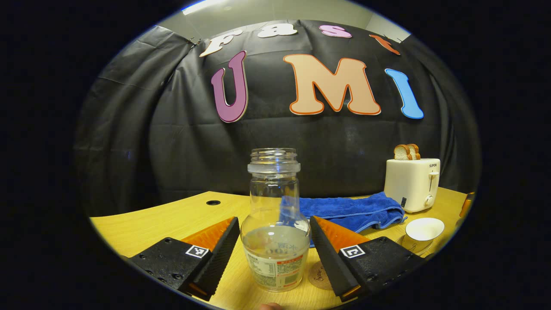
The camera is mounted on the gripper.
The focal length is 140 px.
Operator: Give the depth of point (308,190) relative to the camera.
(A) 10.3 in
(B) 34.9 in
(C) 64.0 in
(D) 19.0 in
Robot: (D) 19.0 in
Operator: Estimate the real-world distance between point (193,123) and point (286,100).
(A) 31.9 in
(B) 17.5 in
Robot: (B) 17.5 in
Operator: Can you measure point (308,190) to point (194,107)?
(A) 14.4 in
(B) 26.7 in
Robot: (B) 26.7 in
